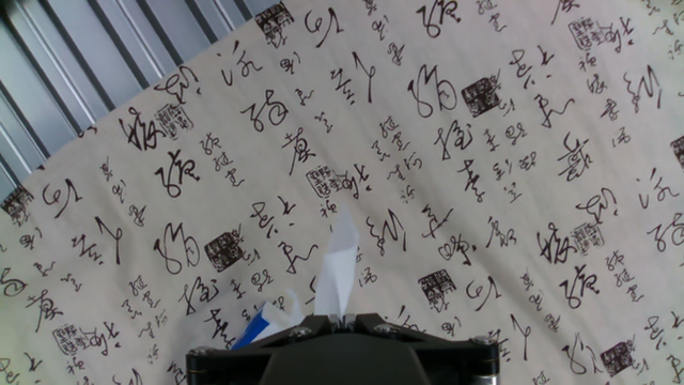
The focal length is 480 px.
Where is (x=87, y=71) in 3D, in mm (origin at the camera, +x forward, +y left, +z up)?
(462, 247, 123)

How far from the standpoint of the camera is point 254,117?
468 millimetres

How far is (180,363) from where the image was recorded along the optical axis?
484 millimetres

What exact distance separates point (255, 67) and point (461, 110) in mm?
203

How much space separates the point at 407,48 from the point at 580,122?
0.615 ft

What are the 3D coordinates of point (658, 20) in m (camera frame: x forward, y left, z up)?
(0.475, -0.309, 0.176)

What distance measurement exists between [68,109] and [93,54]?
2.30 inches

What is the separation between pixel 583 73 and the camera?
1.564 feet

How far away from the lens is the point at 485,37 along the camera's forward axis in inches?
18.47

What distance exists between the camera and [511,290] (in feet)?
1.623

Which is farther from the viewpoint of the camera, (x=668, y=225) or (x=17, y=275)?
(x=668, y=225)

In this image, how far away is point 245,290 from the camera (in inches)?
19.08

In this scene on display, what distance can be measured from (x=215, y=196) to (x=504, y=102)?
0.980 ft

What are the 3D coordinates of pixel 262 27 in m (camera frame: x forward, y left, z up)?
(0.459, 0.079, 0.163)

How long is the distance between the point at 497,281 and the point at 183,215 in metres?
0.322

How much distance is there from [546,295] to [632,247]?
10.1 cm

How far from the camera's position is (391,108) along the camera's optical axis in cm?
47.1

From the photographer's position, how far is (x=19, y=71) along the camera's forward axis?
1.509 ft

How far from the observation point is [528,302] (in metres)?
0.496
